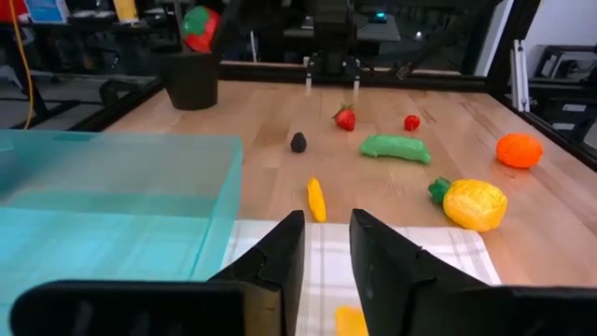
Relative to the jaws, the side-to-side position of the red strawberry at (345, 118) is 6.0 centimeters to the right.
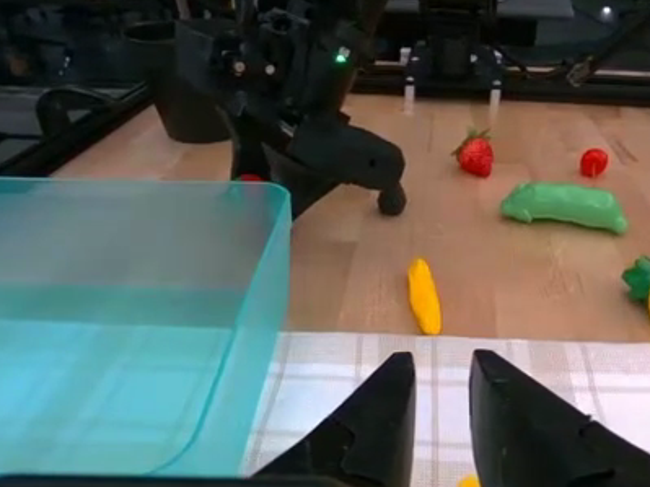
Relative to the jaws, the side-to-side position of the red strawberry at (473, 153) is 5.8 centimeters to the right.
